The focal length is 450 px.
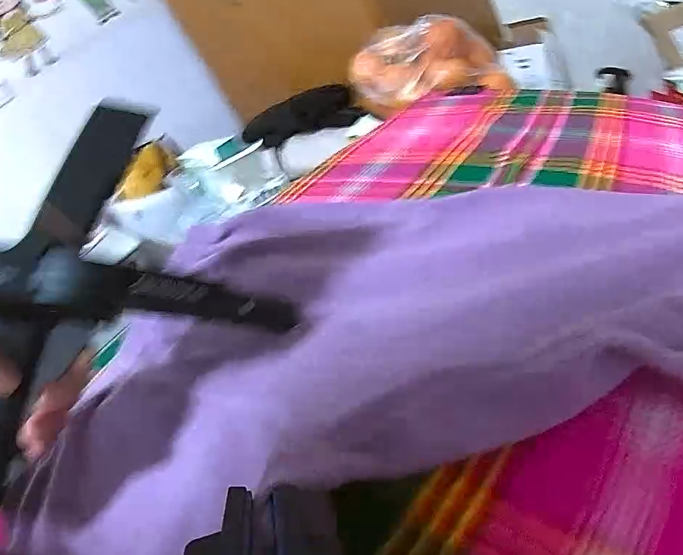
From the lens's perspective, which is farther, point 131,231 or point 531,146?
point 131,231

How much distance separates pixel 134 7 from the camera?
1260mm

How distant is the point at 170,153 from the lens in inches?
48.65

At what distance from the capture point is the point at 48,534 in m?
0.160

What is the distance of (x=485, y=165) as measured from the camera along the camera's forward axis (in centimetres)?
34.9

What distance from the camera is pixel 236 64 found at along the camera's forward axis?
1335mm

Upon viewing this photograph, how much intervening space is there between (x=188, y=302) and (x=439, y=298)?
0.119 m

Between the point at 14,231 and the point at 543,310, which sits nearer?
the point at 543,310

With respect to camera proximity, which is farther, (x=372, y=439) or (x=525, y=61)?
(x=525, y=61)

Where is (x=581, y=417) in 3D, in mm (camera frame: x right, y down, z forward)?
(97, 48, 154)

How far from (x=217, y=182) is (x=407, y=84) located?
365 mm

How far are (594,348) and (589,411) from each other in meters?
0.025

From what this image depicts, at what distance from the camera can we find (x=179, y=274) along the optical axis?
0.551 feet

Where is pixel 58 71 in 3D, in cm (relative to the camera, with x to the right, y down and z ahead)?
(-85.1, -73.8, 115.2)

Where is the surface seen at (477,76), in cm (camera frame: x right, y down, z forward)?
(24.2, -35.4, 70.1)

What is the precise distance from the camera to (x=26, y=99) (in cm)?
110.0

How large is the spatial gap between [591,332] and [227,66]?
58.63 inches

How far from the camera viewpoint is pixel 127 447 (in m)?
0.193

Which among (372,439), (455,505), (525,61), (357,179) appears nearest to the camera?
(455,505)

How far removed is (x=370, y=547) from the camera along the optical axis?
0.456 ft

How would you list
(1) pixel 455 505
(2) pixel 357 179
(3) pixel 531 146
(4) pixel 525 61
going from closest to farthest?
(1) pixel 455 505
(3) pixel 531 146
(2) pixel 357 179
(4) pixel 525 61

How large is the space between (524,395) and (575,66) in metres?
1.345

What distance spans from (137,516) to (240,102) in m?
1.541
